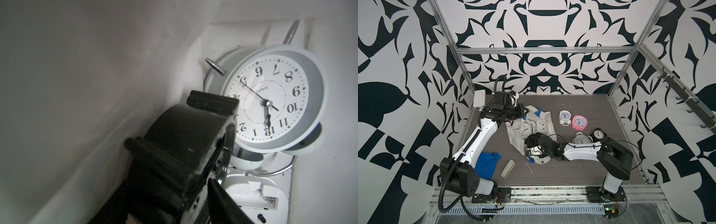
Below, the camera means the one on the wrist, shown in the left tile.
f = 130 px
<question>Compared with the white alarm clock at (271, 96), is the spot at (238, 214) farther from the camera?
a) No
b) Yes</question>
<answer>a)</answer>
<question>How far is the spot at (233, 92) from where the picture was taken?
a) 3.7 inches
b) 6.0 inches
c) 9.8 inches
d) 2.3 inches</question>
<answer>b)</answer>
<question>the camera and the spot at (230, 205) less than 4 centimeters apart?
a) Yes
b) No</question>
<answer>b)</answer>
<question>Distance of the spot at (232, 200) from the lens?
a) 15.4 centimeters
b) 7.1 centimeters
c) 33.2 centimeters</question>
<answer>b)</answer>
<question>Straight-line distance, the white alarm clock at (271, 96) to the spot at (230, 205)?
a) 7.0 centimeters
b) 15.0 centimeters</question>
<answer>b)</answer>
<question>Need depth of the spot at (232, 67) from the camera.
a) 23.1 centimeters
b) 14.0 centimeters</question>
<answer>b)</answer>
